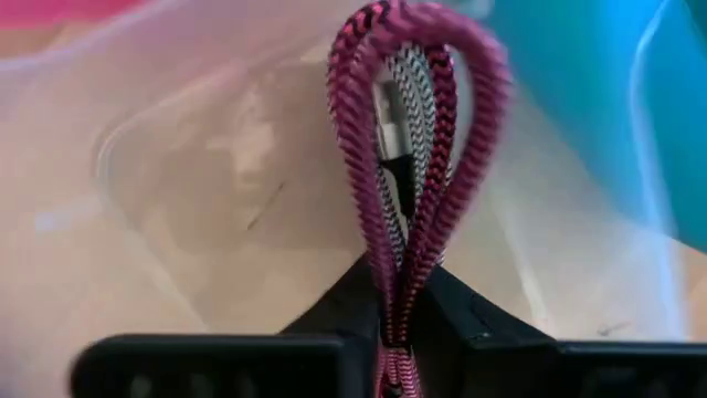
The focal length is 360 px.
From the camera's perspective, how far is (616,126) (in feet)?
0.49

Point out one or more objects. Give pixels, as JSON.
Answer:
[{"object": "pink braided USB cable", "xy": [414, 133]}, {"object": "black-and-white braided cable", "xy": [411, 105]}]

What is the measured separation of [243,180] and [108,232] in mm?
44

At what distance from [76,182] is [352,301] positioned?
0.09 m

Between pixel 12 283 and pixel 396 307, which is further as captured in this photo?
pixel 12 283

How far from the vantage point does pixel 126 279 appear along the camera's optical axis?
0.12m

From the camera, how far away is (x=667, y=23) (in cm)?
14.3

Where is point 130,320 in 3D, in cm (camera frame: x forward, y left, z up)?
(12.0, 7.6, -4.0)

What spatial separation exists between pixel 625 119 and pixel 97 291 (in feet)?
0.69

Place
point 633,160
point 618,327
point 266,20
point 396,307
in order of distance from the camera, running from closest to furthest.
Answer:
point 396,307
point 266,20
point 633,160
point 618,327

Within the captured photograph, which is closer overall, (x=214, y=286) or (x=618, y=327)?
(x=214, y=286)

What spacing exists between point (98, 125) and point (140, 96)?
0.048 feet

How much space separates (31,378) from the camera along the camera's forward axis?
0.382 ft

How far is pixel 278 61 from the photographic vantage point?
11.0 centimetres

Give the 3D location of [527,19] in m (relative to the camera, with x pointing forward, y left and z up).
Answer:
(0.127, -0.061, 0.066)

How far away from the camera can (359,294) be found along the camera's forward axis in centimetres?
7.4

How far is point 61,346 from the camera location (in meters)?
0.12

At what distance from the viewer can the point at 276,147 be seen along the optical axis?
0.383ft
